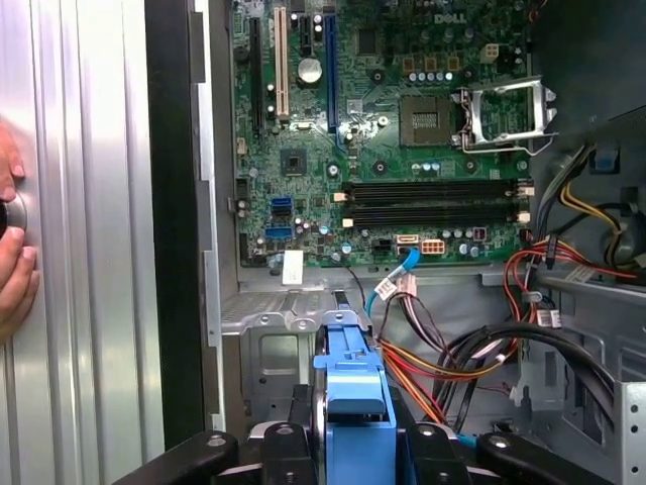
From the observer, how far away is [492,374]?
349 millimetres

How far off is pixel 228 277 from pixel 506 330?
20.7 cm

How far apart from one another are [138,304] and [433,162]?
0.284m

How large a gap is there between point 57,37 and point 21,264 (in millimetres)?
199

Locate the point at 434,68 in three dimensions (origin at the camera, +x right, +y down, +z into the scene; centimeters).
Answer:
(9.0, -14.5, 32.1)

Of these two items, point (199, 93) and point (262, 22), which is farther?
point (262, 22)

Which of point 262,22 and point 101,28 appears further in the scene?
point 101,28

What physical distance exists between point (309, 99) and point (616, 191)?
273 mm

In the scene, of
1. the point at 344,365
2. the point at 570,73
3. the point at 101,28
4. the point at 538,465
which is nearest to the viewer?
the point at 538,465

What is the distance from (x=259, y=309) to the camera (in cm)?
24.1

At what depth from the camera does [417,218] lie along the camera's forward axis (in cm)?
32.5

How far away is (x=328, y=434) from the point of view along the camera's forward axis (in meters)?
0.118

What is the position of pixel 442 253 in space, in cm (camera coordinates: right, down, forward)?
(9.6, 0.4, 32.0)

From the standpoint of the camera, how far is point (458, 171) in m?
0.329

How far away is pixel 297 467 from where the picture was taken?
0.091 m

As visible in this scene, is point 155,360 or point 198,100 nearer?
point 198,100

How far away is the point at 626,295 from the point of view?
0.222 metres

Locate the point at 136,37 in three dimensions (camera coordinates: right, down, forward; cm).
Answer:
(-16.3, -18.3, 34.5)

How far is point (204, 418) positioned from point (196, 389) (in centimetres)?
1.4

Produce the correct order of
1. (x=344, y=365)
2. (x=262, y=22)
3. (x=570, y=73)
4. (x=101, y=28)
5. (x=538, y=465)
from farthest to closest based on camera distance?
(x=101, y=28) > (x=262, y=22) > (x=570, y=73) > (x=344, y=365) > (x=538, y=465)

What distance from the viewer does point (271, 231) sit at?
1.071 ft

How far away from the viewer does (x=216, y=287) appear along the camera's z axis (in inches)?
7.21

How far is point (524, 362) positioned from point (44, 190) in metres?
0.421
